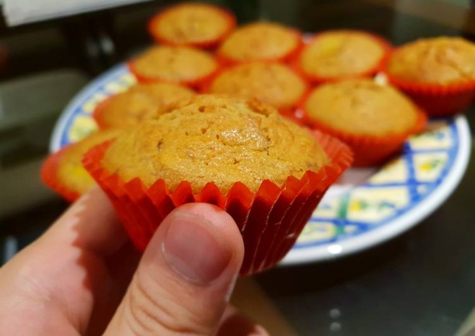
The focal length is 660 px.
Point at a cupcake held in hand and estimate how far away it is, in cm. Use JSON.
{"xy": [221, 170], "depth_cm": 17.7}
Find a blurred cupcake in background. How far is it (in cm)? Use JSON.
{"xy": [364, 117], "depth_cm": 30.1}
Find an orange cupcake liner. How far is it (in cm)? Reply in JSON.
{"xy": [244, 205], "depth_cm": 17.3}
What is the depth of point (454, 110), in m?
0.322
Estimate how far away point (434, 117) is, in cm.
32.5
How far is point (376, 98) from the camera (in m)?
0.309
